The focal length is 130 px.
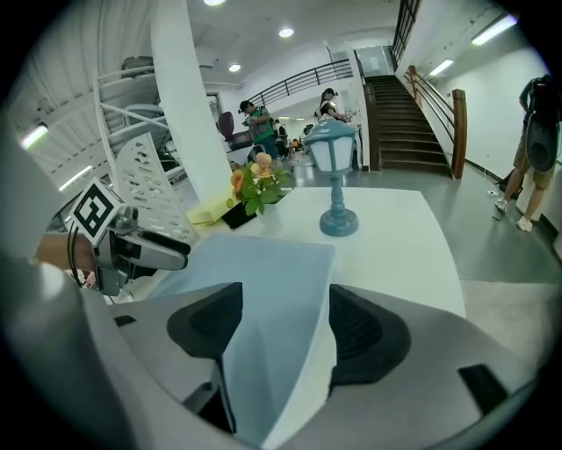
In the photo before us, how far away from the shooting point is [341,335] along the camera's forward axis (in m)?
0.063

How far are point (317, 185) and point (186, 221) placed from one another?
5.983 feet

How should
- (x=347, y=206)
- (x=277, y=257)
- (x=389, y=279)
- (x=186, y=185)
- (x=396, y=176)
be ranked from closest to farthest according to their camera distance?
(x=389, y=279)
(x=277, y=257)
(x=347, y=206)
(x=186, y=185)
(x=396, y=176)

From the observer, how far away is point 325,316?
0.388 ft

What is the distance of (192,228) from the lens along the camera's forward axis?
332 millimetres

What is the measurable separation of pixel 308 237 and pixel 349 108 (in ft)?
19.926

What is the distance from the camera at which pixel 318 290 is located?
14.4 cm

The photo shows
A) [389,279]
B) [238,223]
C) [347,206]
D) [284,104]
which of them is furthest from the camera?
[284,104]

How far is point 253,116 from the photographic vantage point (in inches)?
70.27

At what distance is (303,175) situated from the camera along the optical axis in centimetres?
249.0

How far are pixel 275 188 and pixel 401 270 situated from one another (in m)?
0.225

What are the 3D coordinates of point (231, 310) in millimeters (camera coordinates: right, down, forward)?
(-35, 62, 76)

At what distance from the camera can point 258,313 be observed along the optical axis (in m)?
0.135

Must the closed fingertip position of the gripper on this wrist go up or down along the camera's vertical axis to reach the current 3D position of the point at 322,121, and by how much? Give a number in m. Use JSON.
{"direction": "up", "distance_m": 0.186}

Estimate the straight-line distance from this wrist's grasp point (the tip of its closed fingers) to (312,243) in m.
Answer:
0.124

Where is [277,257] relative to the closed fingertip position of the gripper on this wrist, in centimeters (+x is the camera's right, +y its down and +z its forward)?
(-0.2, 0.7, 9.5)

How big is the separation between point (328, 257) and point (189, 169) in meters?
0.991

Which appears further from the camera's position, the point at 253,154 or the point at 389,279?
the point at 253,154

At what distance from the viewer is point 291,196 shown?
0.421 m

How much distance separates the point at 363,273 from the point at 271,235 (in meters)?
0.183

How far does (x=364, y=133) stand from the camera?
61.98 inches

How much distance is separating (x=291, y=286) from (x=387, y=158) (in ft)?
8.276

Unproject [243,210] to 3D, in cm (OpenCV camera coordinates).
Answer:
(-12.4, -2.8, 40.7)

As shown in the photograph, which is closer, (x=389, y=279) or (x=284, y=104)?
(x=389, y=279)

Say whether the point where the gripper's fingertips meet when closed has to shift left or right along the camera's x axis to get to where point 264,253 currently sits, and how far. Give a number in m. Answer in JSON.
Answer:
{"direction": "left", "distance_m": 0.023}

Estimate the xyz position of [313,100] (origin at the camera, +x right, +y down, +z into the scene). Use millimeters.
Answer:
(1321, -5094, 4493)

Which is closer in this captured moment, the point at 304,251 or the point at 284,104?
the point at 304,251
